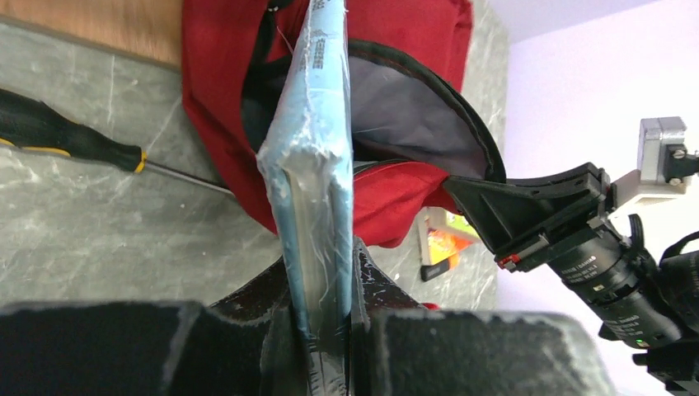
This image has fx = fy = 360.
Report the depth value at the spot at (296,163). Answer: approximately 6.2 centimetres
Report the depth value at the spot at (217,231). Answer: approximately 31.1 centimetres
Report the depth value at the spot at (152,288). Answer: approximately 27.0 centimetres
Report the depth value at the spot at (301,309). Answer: approximately 8.1 centimetres
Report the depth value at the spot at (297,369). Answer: approximately 8.3 centimetres
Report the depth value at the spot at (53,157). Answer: approximately 22.7 centimetres
